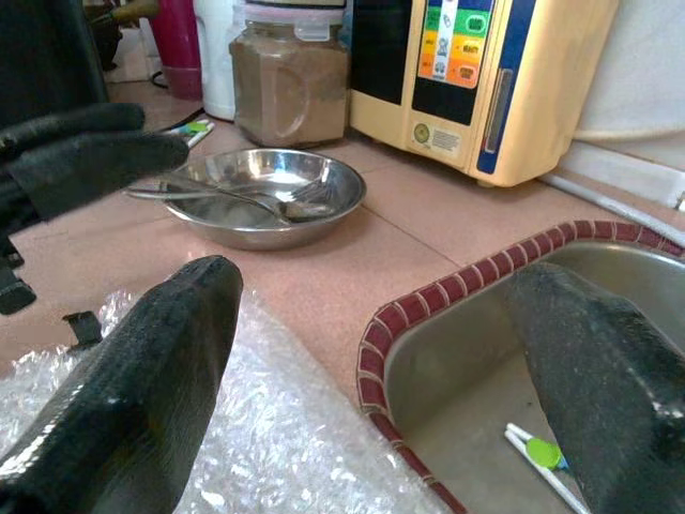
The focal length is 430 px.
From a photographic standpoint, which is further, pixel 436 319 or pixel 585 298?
pixel 436 319

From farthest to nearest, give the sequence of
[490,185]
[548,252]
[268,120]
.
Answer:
[268,120]
[490,185]
[548,252]

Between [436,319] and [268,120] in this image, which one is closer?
[436,319]

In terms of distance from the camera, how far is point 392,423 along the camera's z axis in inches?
8.15

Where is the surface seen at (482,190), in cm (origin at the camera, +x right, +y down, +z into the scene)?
(14.0, -6.1, 42.8)

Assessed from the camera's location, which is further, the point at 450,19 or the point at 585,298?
the point at 450,19

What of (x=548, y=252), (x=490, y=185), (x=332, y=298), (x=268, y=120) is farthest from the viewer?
(x=268, y=120)

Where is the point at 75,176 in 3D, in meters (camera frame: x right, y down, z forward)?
(-0.118, -0.033, 0.187)

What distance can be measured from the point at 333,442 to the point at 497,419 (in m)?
0.28

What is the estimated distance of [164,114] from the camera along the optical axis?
596mm

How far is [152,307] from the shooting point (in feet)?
0.23

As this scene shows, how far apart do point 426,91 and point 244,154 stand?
185mm

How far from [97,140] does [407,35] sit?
321mm

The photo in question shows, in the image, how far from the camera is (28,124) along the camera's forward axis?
0.20m

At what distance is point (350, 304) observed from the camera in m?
0.27

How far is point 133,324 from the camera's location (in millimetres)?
68

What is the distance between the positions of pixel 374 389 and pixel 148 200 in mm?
270

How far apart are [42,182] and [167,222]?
16.3cm

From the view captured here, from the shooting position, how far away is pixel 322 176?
385 millimetres

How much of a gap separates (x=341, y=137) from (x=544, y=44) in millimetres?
247

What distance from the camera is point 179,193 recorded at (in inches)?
12.87

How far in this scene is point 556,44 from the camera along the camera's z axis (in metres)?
0.33

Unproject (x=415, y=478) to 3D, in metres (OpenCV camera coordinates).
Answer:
(0.024, 0.075, 0.140)
